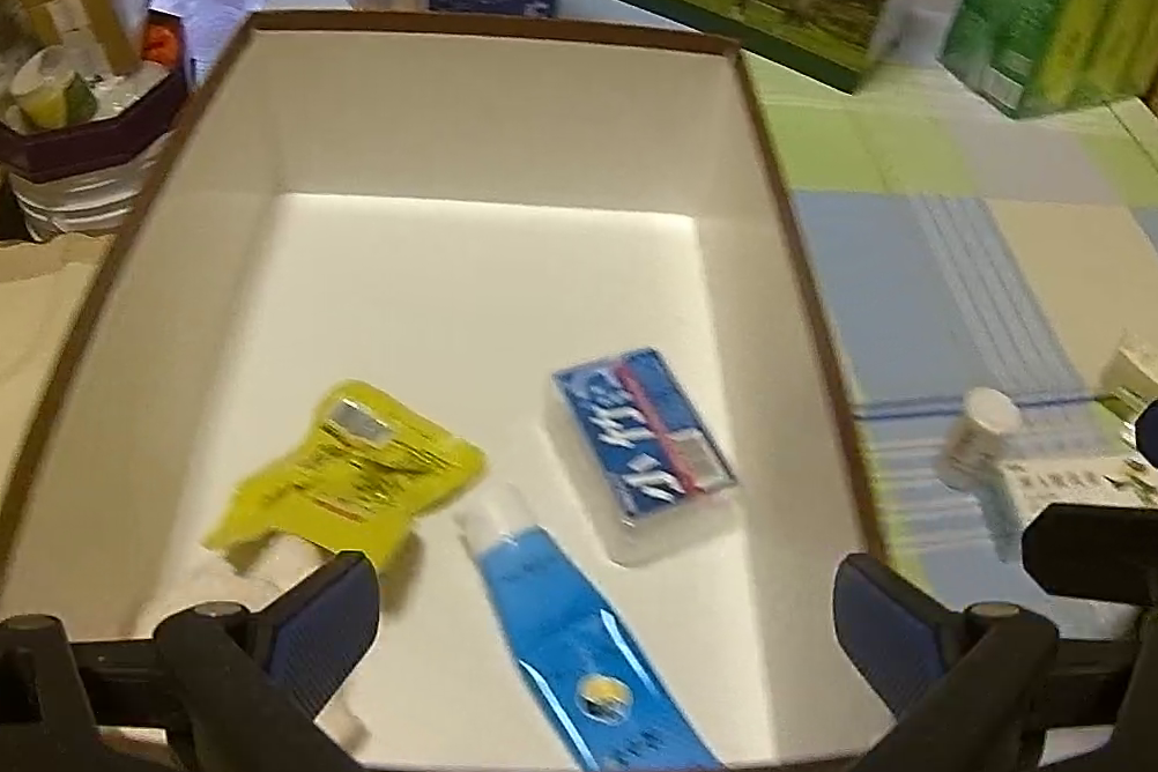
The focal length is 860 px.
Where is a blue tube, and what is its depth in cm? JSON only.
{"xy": [579, 654], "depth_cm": 29.8}
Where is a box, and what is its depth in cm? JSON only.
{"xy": [765, 180], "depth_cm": 33.7}
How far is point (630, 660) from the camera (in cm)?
29.9
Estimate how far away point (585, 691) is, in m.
0.291
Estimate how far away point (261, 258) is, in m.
0.425
